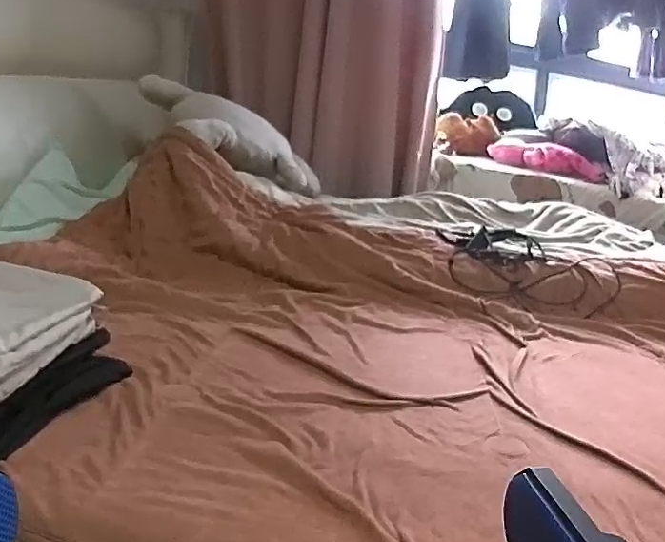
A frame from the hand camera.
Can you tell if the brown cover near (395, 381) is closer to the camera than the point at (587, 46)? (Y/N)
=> Y.
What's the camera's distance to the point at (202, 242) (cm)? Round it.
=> 123 cm.
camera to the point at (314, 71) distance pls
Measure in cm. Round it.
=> 201 cm.
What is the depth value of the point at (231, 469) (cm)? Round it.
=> 55 cm.
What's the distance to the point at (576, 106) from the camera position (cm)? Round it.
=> 282 cm.
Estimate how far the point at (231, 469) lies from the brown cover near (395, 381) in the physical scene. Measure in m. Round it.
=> 0.32 m.
